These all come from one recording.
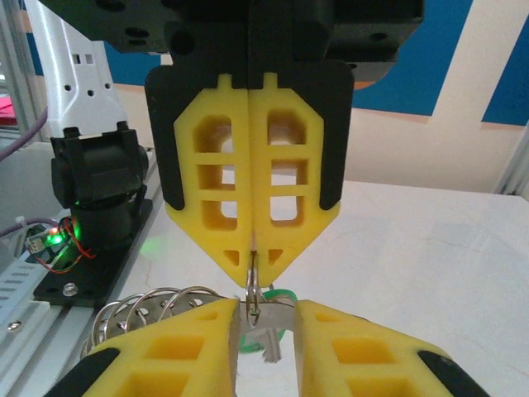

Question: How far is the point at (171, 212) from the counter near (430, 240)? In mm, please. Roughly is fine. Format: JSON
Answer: {"answer_mm": 489}

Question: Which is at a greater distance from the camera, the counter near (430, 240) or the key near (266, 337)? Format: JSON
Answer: {"answer": "counter"}

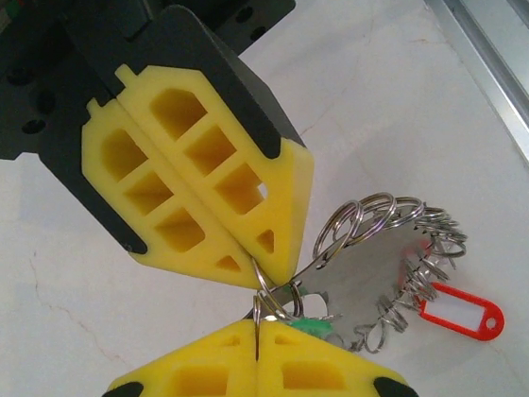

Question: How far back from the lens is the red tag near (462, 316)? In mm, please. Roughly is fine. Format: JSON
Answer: {"answer_mm": 214}

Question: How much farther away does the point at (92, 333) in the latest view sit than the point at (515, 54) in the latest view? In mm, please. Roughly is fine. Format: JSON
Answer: {"answer_mm": 112}

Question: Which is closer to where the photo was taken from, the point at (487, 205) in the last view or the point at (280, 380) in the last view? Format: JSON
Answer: {"answer": "point at (280, 380) in the last view"}

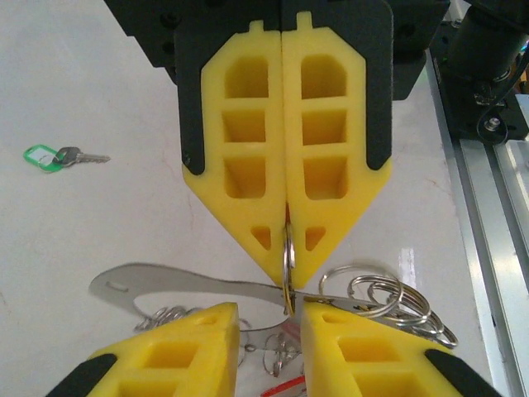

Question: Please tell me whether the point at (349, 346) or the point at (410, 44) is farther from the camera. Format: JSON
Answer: {"answer": "point at (410, 44)"}

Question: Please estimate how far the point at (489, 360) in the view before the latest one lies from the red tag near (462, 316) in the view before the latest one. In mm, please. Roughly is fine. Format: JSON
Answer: {"answer_mm": 25}

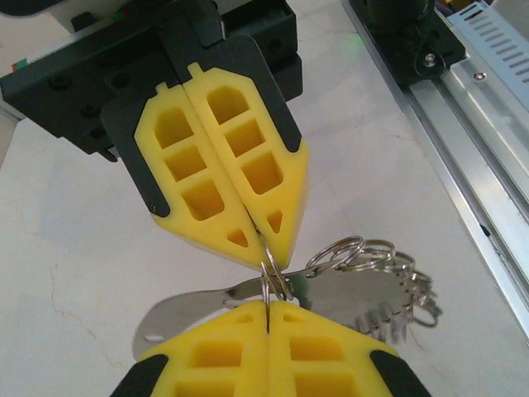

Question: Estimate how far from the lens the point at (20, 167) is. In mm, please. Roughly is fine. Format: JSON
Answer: {"answer_mm": 614}

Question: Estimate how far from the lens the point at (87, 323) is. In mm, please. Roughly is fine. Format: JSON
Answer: {"answer_mm": 371}

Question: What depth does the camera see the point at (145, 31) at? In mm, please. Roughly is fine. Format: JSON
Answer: {"answer_mm": 98}

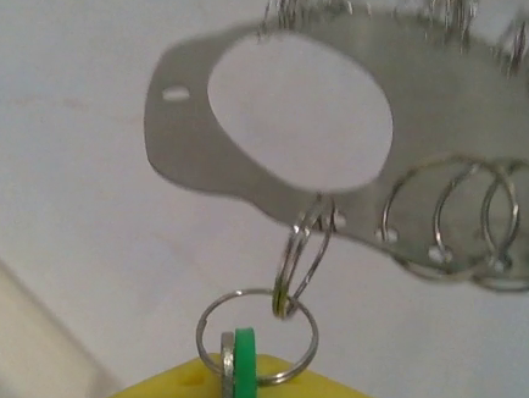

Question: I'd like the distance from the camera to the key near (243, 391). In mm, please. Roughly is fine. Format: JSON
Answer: {"answer_mm": 64}

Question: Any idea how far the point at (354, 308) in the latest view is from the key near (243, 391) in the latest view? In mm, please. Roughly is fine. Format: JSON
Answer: {"answer_mm": 285}

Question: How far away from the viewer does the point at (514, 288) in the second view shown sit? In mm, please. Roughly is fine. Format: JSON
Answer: {"answer_mm": 206}

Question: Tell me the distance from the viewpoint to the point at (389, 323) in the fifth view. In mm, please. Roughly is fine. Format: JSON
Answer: {"answer_mm": 331}

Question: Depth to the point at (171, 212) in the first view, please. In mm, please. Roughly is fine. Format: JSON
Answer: {"answer_mm": 94}

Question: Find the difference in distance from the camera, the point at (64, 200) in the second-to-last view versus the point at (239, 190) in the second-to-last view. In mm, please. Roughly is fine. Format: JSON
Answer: {"answer_mm": 412}

